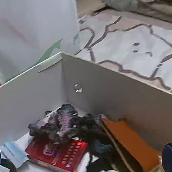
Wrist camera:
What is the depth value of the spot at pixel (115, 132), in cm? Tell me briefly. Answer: Somewhere near 26.3 cm.
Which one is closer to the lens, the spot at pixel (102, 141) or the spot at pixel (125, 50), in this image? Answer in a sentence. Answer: The closer one is the spot at pixel (102, 141).
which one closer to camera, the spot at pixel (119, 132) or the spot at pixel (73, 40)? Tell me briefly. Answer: The spot at pixel (119, 132), by the look of it.
